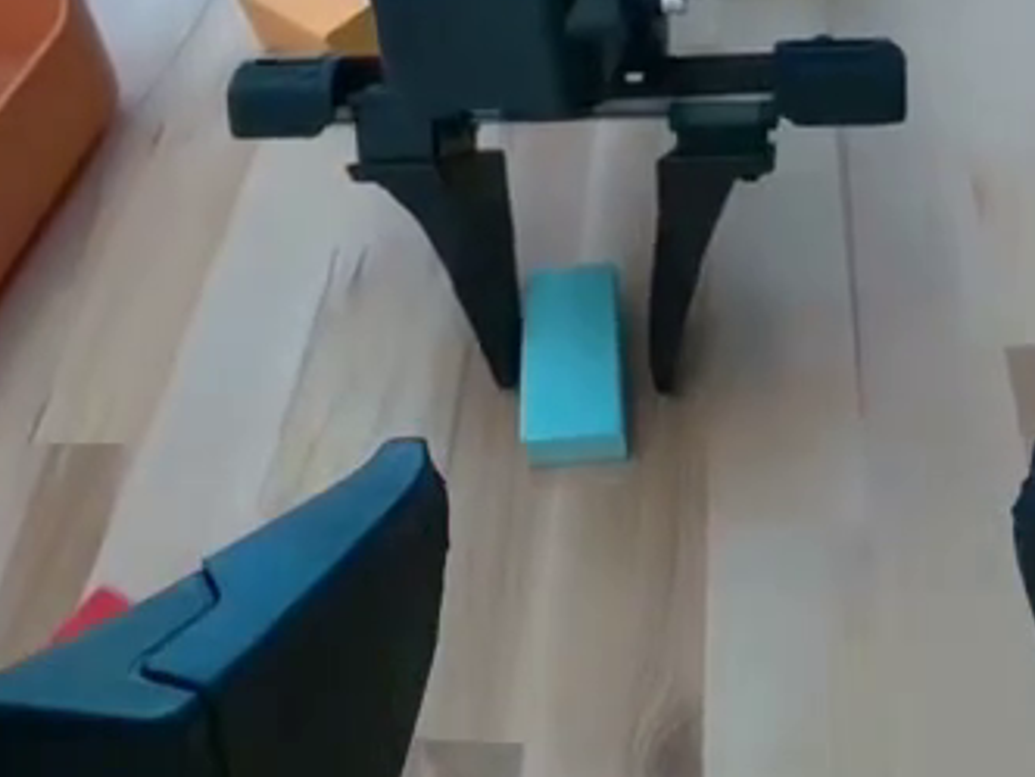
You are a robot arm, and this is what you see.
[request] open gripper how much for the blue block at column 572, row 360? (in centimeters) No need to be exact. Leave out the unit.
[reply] 3
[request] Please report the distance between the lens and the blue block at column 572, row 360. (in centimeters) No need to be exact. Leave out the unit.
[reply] 30
